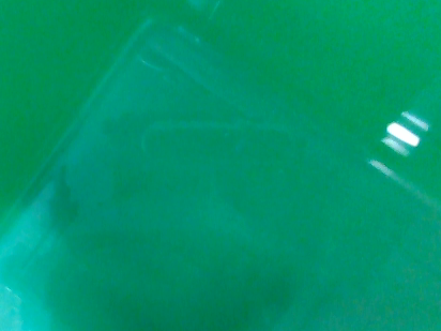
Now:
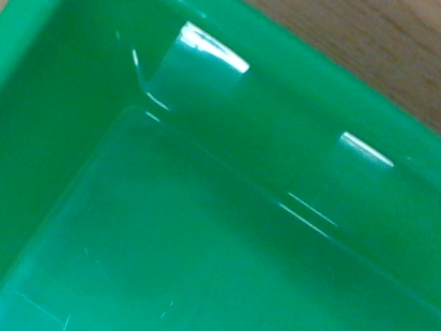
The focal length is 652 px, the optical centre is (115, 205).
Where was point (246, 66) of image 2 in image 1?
out of view
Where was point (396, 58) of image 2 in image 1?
out of view
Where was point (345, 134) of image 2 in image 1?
out of view
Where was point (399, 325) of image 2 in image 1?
out of view
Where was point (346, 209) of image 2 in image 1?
out of view
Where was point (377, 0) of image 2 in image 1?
out of view
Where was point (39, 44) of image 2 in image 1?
out of view
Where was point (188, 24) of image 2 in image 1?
out of view
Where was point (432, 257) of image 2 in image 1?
out of view
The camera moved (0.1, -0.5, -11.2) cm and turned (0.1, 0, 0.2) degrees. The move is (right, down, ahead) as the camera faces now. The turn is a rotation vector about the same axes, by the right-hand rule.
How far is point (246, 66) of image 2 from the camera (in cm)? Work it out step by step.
Same point in image 1: out of view, so can't triangulate
Estimated depth ~ 18.7 cm
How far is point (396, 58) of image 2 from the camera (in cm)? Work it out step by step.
Same point in image 1: out of view, so can't triangulate
Estimated depth ~ 29.8 cm
